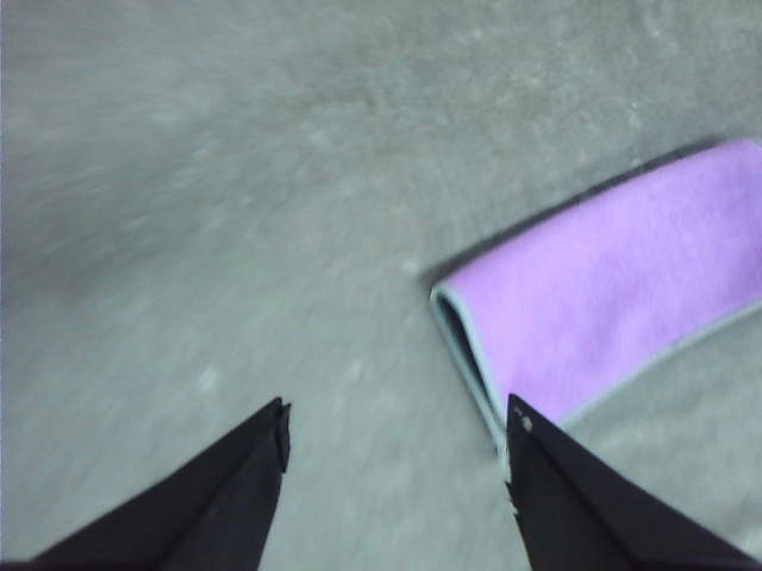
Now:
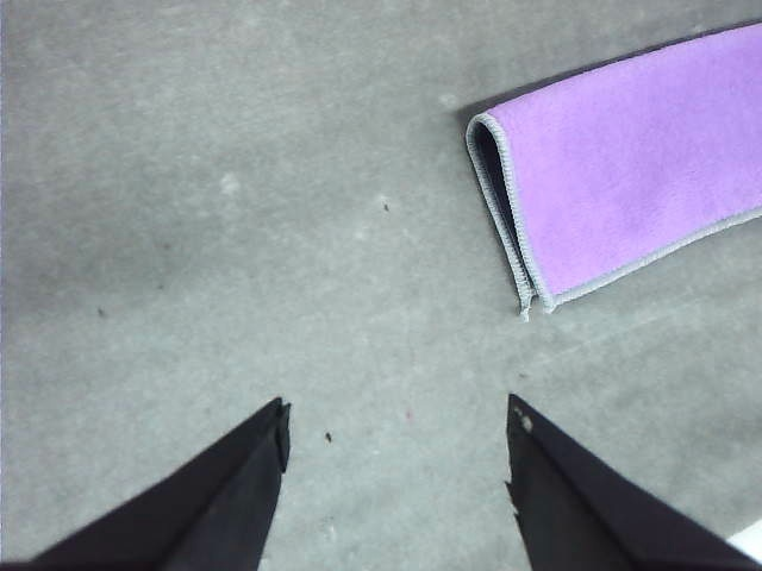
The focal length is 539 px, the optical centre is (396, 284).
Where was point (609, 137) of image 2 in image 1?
[561, 287]
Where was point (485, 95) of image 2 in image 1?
[444, 258]
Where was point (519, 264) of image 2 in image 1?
[491, 412]
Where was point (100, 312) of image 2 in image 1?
hidden
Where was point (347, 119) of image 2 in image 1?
[316, 300]
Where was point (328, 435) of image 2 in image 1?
out of view
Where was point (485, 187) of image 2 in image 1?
[452, 348]
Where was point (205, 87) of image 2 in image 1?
[178, 293]
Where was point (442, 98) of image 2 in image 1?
[404, 265]
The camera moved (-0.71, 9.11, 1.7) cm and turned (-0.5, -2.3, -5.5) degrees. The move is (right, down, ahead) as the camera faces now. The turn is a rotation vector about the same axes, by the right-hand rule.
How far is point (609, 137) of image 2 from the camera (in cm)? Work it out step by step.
Same point in image 1: (561, 287)
Lens distortion: small
With the camera's turn undone = (561, 287) rotated by (0.5, 2.3, 5.5) degrees = (584, 299)
Parallax in y = 299 - 137 = 162 px
Pixels from centre = 299 - 284 = 15 px
Depth = (focal length · move down - pixels from centre · move ahead) / parallax = (539 · 9.11 - 15 · 1.7) / 162 = (4910.29 - 25.5) / 162 = 4884.79 / 162 = 30.2 cm
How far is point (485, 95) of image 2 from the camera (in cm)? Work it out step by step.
Same point in image 1: (444, 258)
Lens distortion: small
With the camera's turn undone = (444, 258) rotated by (0.5, 2.3, 5.5) degrees = (468, 259)
Parallax in y = 259 - 95 = 164 px
Pixels from centre = 259 - 284 = -25 px
Depth = (focal length · move down - pixels from centre · move ahead) / parallax = (539 · 9.11 - (-25) · 1.7) / 164 = (4910.29 - (-42.5)) / 164 = 4952.79 / 164 = 30.2 cm
